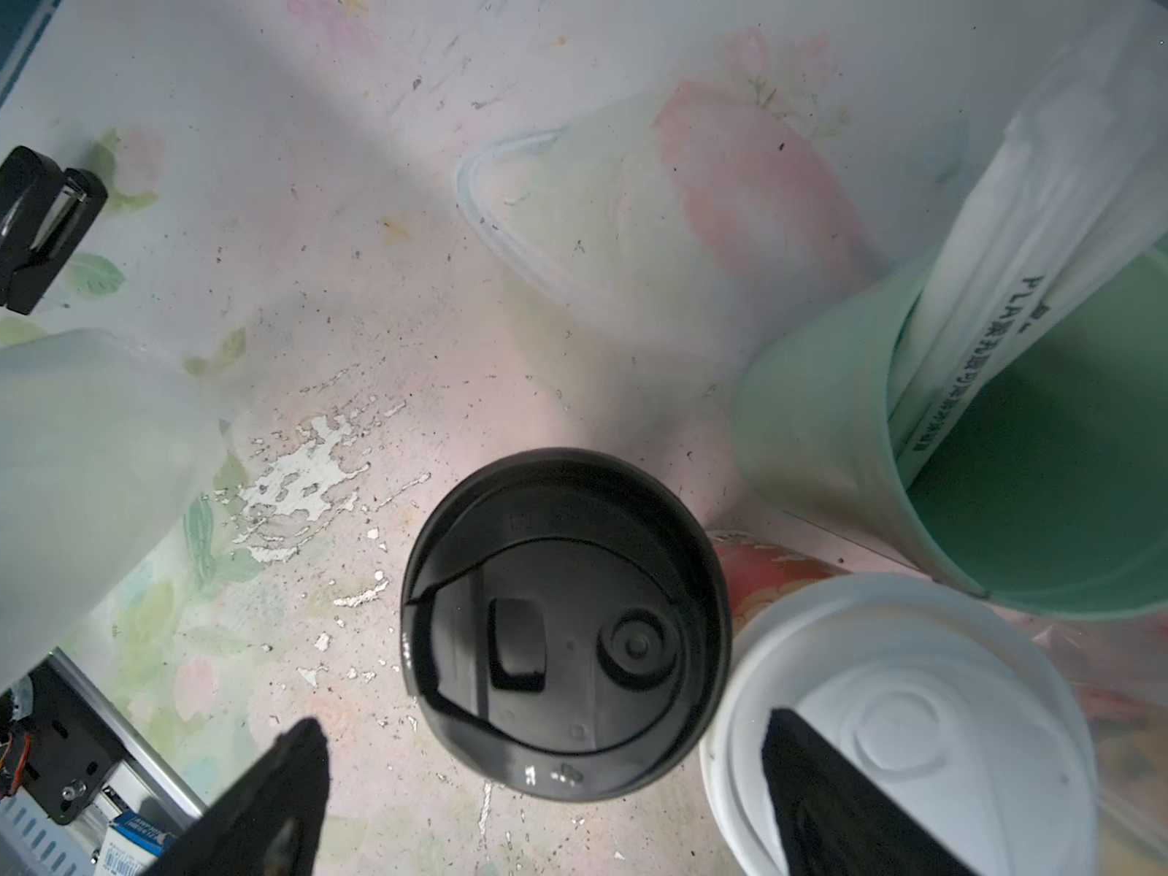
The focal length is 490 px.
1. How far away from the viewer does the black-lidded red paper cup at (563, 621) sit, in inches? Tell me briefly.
The depth of the black-lidded red paper cup at (563, 621) is 4.6 in.
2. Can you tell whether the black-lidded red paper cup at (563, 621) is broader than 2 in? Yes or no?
Yes
